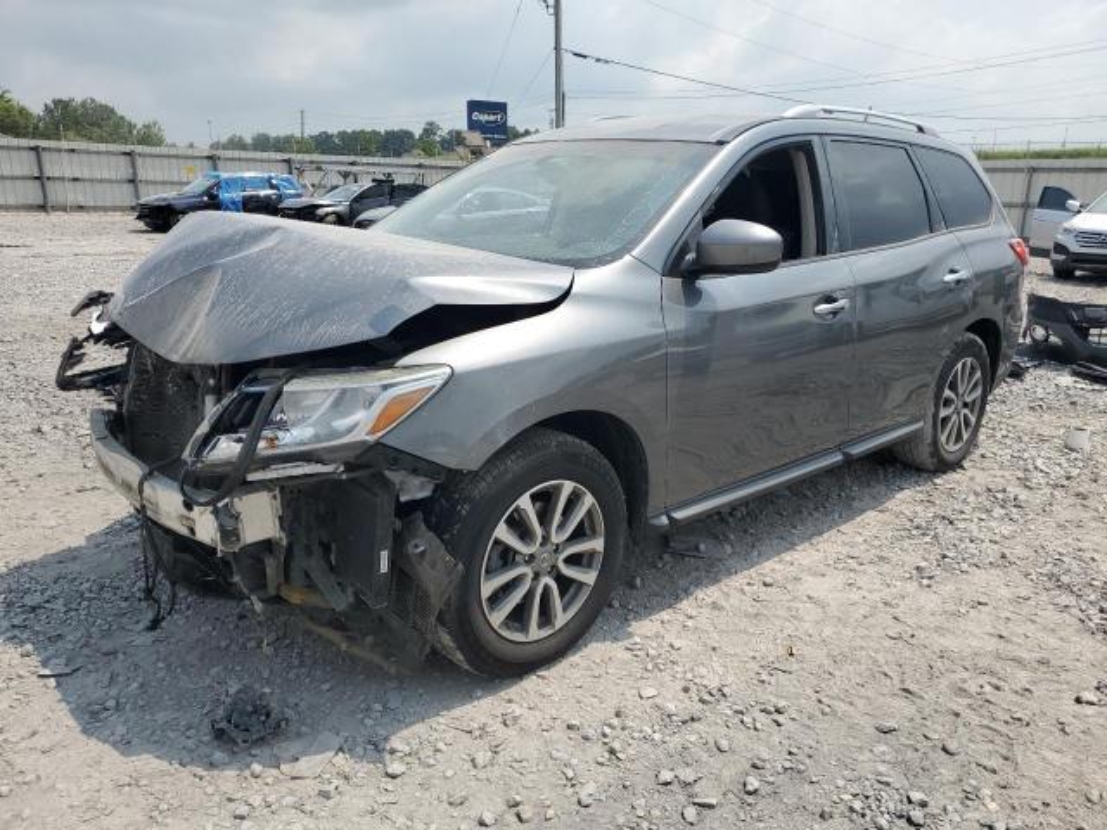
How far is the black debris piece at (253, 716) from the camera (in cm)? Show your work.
Endpoints: (210, 721), (288, 720)
Physical span ≈ 24.1 cm
Span in the image = √((288 - 210)² + (721 - 720)²) = 78 px
Focal length ≈ 900 px
Depth = focal length × physical span / span in the image = 900 × 24.1 / 78 = 278.1 cm
